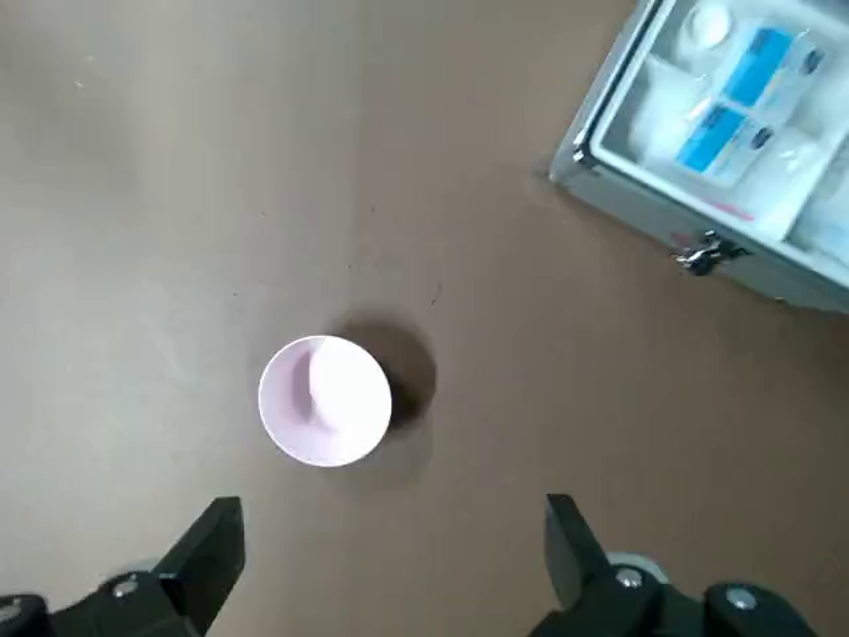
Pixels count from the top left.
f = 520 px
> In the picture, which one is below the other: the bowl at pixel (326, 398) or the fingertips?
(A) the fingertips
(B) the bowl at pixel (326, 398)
A
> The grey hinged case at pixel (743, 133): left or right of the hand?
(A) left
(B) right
B
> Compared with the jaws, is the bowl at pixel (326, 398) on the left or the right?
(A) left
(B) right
A
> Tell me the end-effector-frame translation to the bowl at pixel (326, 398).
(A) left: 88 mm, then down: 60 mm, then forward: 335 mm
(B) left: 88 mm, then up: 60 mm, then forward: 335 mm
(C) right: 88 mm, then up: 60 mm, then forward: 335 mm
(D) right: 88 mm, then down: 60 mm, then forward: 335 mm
A
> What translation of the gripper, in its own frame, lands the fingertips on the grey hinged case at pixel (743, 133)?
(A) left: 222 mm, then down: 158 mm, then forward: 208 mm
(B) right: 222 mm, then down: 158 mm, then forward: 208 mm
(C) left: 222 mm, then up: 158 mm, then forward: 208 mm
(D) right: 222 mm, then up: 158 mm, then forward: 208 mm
D
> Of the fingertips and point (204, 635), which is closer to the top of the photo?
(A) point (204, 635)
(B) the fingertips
B
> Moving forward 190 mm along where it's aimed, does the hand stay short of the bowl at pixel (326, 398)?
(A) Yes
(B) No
A
